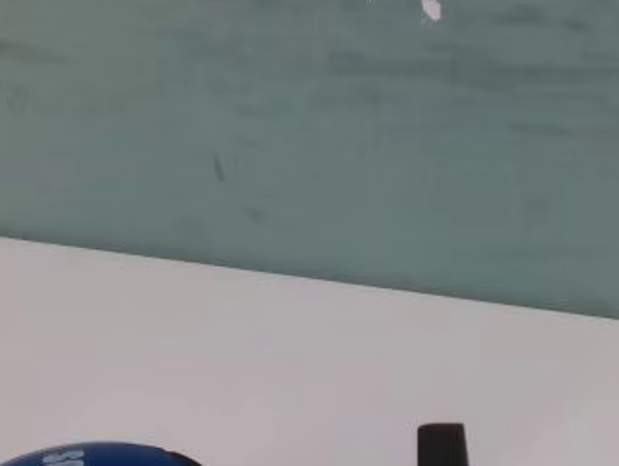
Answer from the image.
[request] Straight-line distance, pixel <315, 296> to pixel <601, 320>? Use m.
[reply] Just about 0.12 m.
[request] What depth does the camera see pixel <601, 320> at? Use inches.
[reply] Close to 18 in.
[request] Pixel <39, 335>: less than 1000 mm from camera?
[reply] Yes.
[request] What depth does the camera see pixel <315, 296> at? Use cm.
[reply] Roughly 49 cm from the viewpoint.
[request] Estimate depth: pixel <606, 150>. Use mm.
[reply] 434 mm, roughly.
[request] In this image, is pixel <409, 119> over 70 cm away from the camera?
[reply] No.
